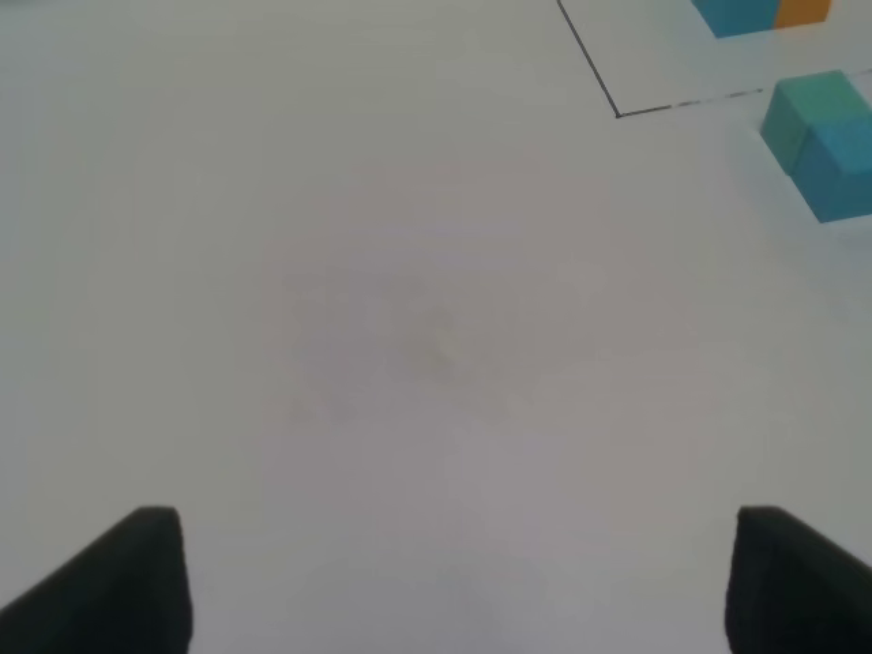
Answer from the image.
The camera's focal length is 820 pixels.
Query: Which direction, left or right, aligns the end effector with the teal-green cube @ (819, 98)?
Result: right
